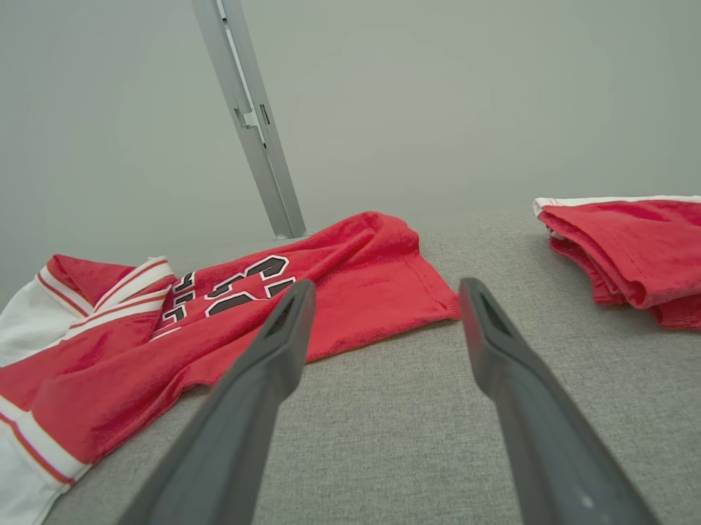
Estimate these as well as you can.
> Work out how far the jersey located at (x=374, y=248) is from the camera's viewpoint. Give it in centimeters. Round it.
34 cm
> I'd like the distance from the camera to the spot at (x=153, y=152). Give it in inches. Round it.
29 in
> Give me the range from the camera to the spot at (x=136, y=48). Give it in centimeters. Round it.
64 cm
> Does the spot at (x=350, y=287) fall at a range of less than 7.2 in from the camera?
No
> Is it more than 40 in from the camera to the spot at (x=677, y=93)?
No
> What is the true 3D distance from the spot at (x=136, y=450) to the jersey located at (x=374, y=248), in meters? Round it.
0.23 m
